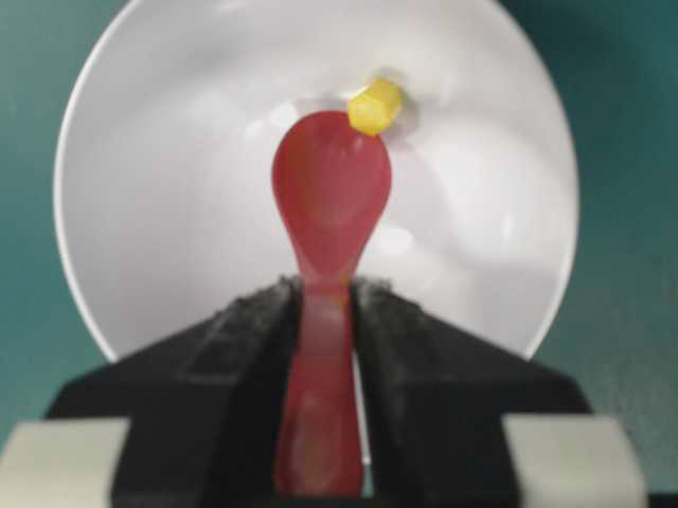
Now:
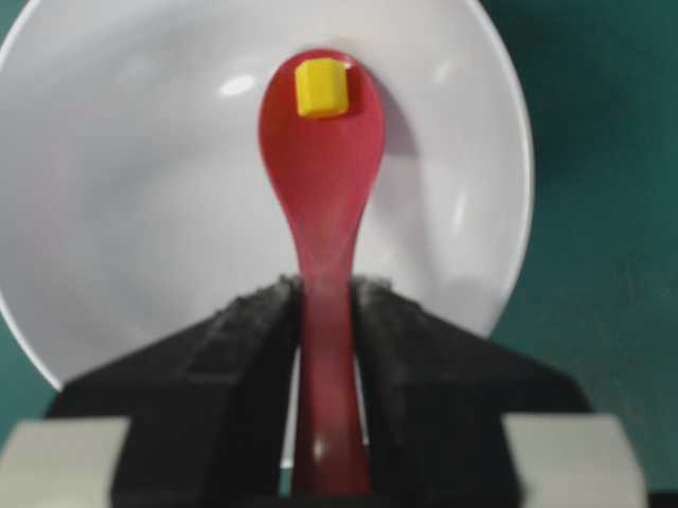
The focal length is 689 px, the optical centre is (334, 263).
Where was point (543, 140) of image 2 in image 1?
[601, 145]
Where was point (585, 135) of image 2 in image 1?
[642, 142]
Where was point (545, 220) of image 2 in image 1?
[596, 222]
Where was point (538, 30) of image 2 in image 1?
[604, 35]
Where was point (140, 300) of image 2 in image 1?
[215, 288]
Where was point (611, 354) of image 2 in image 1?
[650, 348]
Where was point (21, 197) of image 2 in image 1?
[109, 201]
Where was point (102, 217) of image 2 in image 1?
[179, 213]
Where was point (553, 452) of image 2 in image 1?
on the gripper
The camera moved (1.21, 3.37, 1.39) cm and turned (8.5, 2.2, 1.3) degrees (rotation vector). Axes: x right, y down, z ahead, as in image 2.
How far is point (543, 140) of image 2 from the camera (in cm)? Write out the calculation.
Same point in image 1: (601, 145)
Lens distortion: small
With the camera's turn undone = (601, 145) rotated by (-8.5, -2.2, -1.3) degrees = (566, 244)
Disparity in y = 244 - 140 = 104 px
Pixels from centre = 244 - 263 = -19 px
Depth = (focal length * move down - pixels from centre * move ahead) / disparity = (689 * 3.37 - (-19) * 1.39) / 104 = (2321.93 - (-26.41)) / 104 = 2348.34 / 104 = 22.6 cm
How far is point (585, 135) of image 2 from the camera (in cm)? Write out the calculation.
Same point in image 1: (642, 142)
Lens distortion: small
With the camera's turn undone = (642, 142) rotated by (-8.5, -2.2, -1.3) degrees = (605, 240)
Disparity in y = 240 - 135 = 105 px
Pixels from centre = 240 - 263 = -23 px
Depth = (focal length * move down - pixels from centre * move ahead) / disparity = (689 * 3.37 - (-23) * 1.39) / 105 = (2321.93 - (-31.97)) / 105 = 2353.9 / 105 = 22.4 cm
